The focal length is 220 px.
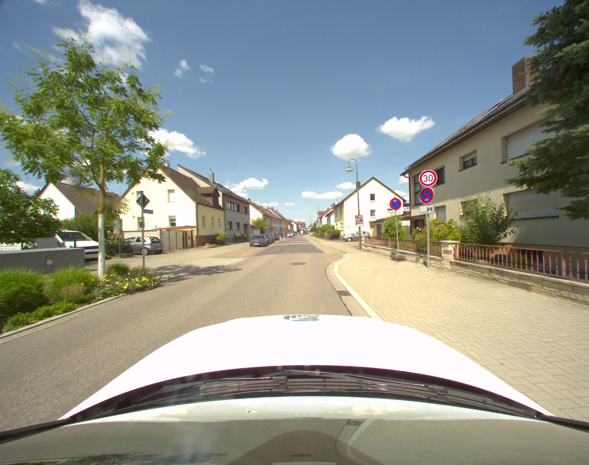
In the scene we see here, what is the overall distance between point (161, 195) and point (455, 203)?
28.1 meters

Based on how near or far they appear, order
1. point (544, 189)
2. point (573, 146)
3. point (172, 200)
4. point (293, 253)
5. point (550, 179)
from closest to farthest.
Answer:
point (573, 146) < point (550, 179) < point (544, 189) < point (293, 253) < point (172, 200)

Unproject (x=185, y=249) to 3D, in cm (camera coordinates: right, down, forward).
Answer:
(-1148, 188, 2237)

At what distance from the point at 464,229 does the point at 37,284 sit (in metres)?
15.0

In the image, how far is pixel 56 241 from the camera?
10378mm

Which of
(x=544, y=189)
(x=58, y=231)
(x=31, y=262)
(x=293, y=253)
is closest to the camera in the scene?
(x=544, y=189)

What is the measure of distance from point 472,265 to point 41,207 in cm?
1713

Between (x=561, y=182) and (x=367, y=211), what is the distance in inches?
1279

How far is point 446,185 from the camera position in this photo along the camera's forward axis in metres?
15.1

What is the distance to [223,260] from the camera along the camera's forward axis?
14.2 m

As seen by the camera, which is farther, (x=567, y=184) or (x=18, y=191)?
(x=18, y=191)

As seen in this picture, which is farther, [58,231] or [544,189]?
[58,231]

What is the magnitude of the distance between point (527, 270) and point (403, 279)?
3.07 metres

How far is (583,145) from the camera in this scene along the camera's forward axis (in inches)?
175

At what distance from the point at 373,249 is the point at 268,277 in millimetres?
9423

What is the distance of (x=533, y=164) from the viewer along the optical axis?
500 centimetres

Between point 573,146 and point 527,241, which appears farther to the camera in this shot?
point 527,241

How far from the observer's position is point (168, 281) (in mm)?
8237

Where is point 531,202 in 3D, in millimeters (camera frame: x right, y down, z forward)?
(10199, -1220, 9641)

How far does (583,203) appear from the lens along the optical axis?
4.70 meters

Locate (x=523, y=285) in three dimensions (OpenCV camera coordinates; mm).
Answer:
(5105, 1216, 5007)

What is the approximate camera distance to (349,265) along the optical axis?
9.86 metres

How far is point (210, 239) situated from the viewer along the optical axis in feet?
94.9
